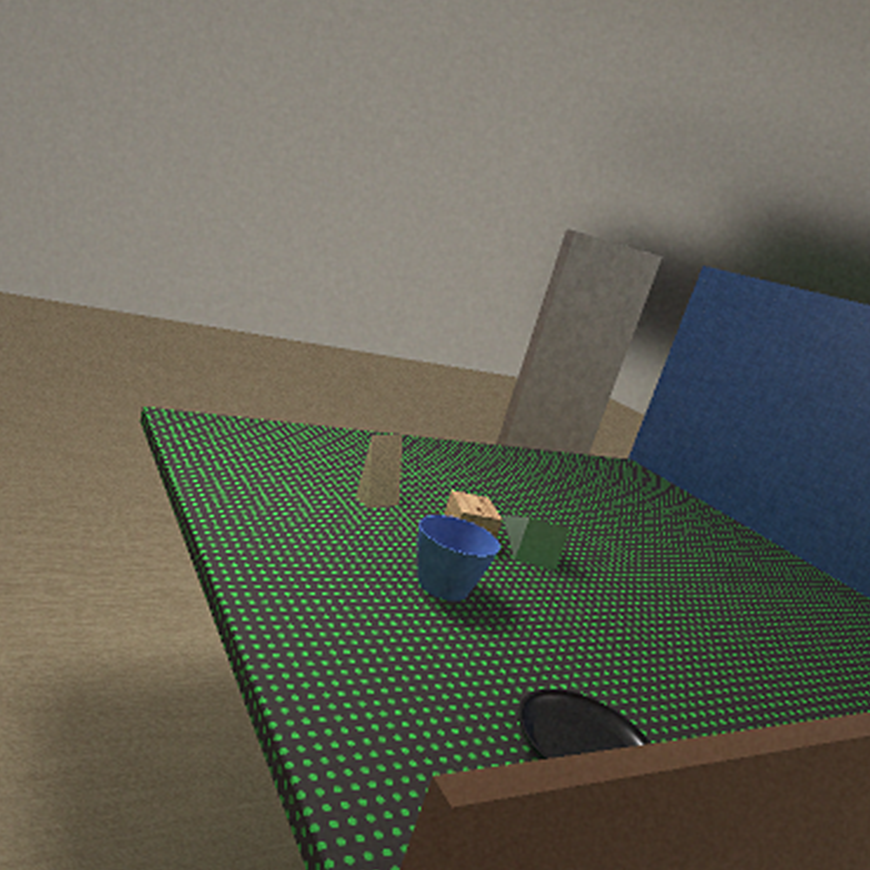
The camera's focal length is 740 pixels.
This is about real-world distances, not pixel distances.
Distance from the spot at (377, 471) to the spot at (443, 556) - 26.1 centimetres
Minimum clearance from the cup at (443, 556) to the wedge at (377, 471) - 17.0 centimetres
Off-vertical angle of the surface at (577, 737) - 90 degrees
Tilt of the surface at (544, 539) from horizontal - 90 degrees
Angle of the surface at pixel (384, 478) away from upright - 18 degrees
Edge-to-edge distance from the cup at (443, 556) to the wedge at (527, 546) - 12.2 centimetres
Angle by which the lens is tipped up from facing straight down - 74 degrees
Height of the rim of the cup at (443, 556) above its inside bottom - 6.7 centimetres
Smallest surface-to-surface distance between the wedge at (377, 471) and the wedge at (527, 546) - 17.0 centimetres
